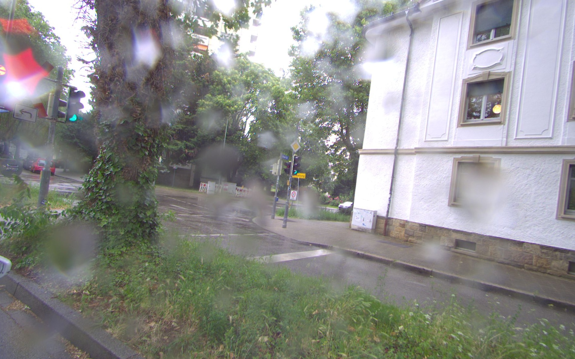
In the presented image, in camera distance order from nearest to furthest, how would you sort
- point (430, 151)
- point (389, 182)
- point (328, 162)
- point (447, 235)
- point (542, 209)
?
point (542, 209)
point (447, 235)
point (430, 151)
point (389, 182)
point (328, 162)

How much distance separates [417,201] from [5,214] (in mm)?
13265

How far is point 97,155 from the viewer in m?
37.7

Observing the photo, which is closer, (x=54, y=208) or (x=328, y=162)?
(x=54, y=208)

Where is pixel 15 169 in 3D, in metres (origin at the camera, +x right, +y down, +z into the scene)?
(-9.02, -0.58, 9.75)

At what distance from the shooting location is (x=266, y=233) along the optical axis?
10986 mm

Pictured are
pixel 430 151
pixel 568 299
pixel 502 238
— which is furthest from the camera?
pixel 430 151

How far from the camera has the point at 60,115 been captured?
6.85 m

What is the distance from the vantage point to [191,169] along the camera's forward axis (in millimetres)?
46903

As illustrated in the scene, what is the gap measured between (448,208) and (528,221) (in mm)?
2445

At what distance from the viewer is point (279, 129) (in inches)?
1406

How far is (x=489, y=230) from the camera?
34.2 ft

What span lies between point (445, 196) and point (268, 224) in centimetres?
763

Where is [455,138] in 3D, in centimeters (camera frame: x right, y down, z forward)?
(648, -182, 1151)

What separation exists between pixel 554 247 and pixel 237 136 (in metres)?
30.7

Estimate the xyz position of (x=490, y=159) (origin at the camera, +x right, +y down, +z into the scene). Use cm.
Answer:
(722, -98, 1060)

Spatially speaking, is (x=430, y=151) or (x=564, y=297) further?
(x=430, y=151)

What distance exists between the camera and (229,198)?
103 ft

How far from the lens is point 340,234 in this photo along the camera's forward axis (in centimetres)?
1243

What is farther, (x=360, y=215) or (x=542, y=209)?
(x=360, y=215)

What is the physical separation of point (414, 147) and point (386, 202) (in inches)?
106

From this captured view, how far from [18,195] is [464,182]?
1548cm

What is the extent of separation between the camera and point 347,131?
25950 mm
